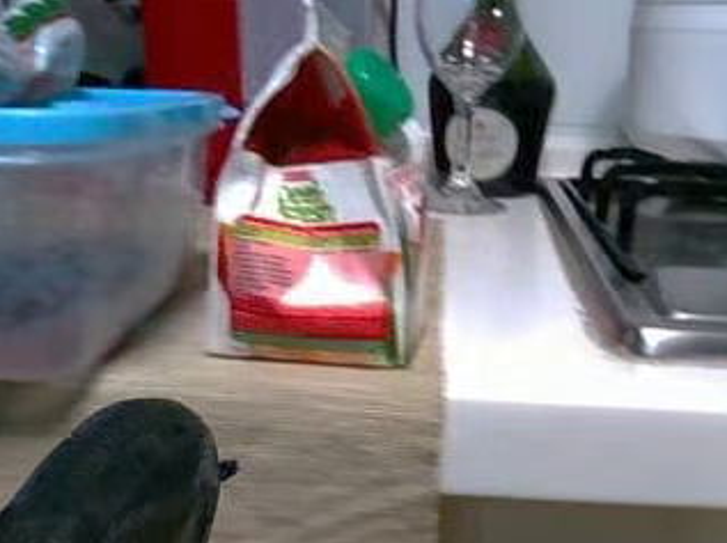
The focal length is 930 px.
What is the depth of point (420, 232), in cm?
30.8
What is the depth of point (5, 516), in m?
0.071
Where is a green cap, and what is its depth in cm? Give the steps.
Position in the image: (384, 92)
Endpoints: (363, 48), (399, 125)
Span in pixels = √((399 - 363)² + (125 - 48)²) = 85 px
Real span ≈ 2.6 cm
Distance from the camera = focal length × real span / span in pixels = 930 × 2.6 / 85 = 28.4 cm
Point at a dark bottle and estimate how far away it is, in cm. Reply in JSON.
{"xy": [512, 115], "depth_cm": 66.3}
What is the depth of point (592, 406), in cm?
26.9
